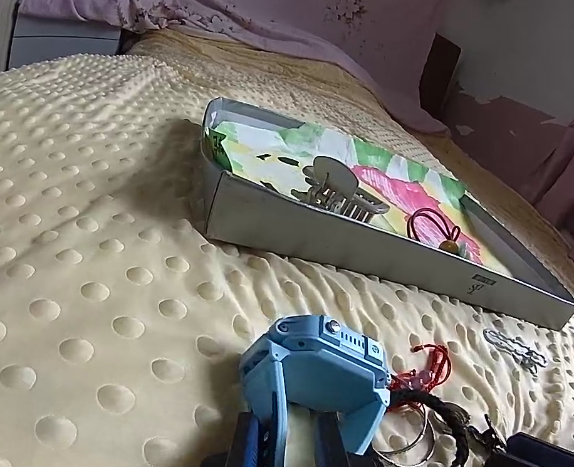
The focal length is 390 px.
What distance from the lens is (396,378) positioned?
6.71 inches

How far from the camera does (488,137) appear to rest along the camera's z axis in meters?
1.554

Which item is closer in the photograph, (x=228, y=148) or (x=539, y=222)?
(x=228, y=148)

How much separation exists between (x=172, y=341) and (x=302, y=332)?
47 mm

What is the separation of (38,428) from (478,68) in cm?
210.0

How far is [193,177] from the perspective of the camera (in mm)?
252

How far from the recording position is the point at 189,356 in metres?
0.127

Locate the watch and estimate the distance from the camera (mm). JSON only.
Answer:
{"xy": [314, 367], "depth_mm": 124}

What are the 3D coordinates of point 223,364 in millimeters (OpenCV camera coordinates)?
(-23, 46, 131)

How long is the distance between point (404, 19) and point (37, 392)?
1.985 m

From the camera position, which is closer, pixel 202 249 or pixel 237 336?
pixel 237 336

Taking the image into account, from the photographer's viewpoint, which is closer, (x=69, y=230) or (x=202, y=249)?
(x=69, y=230)

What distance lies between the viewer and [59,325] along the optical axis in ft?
0.364

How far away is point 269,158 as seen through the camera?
1.171ft

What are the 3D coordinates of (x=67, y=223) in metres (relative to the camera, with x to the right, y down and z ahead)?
(-0.102, -0.010, 0.161)

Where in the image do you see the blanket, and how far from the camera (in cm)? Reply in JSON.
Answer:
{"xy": [10, 298], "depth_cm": 11.1}

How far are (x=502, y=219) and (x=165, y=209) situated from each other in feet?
3.173

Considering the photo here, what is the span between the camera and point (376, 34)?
1617mm

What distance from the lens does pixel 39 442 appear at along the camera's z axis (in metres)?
0.075
